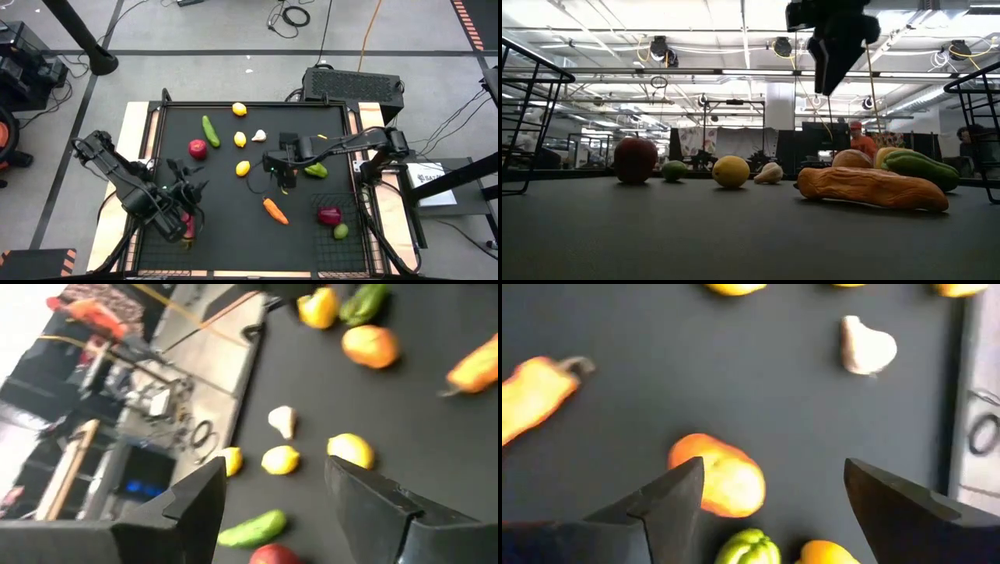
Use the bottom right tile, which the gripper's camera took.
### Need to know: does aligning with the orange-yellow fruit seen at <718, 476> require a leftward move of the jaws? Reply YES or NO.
YES

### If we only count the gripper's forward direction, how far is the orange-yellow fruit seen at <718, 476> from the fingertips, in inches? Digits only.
3.0

